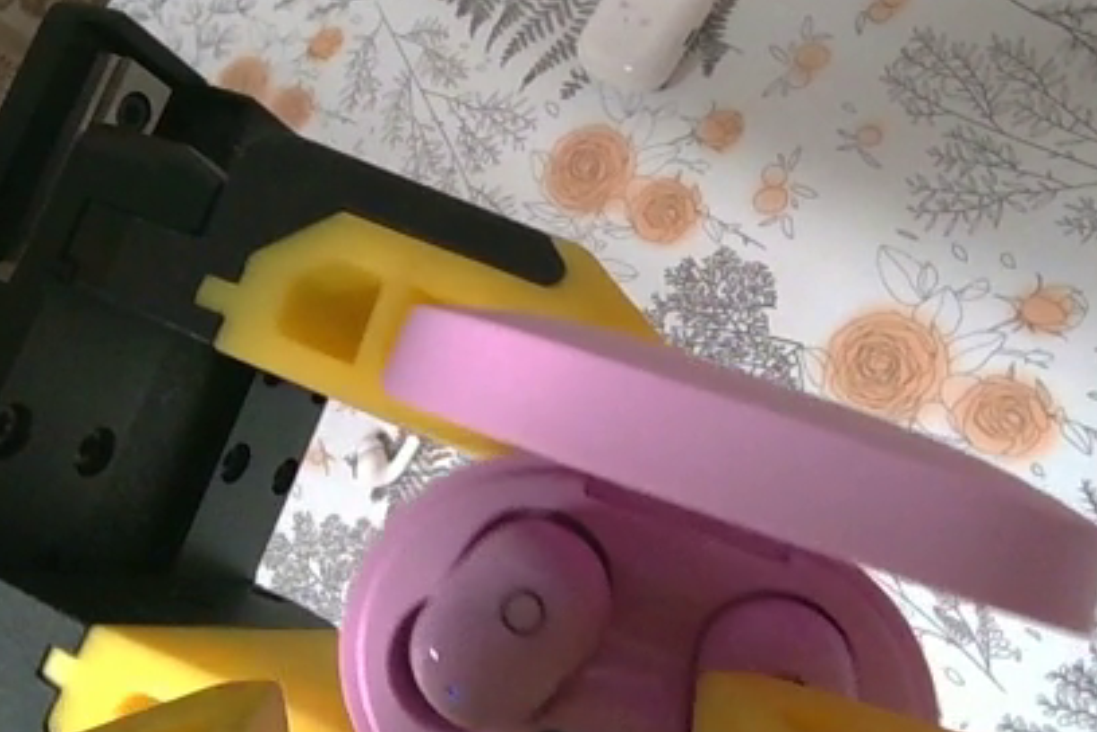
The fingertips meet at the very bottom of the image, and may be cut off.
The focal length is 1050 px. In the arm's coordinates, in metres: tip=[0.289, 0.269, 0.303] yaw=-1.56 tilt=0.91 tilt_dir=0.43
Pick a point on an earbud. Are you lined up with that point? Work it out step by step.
Earbud: at (514, 620)
Where the gripper would land if lowered vertically: (520, 725)
Offset right in the image ~ 0.001 m
Offset up in the image ~ 0.010 m
Image right, in the arm's axes = (cos(yaw), sin(yaw)) = (cos(-1.56), sin(-1.56)) = (0.011, -1.000)
Image up, in the arm's axes = (-sin(yaw), cos(yaw)) = (1.000, 0.011)
Move = offset right * image right + offset up * image up = 0.001 * (0.011, -1.000) + 0.010 * (1.000, 0.011) = (0.010, -0.001) m
New position = tip + move = (0.289, 0.269) + (0.010, -0.001) = (0.299, 0.268) m
Distance to move = sqrt(0.010**2 + (-0.001)**2) = 0.010 m
Lined up (within 0.02 m)? 0.010 < 0.02, so yes
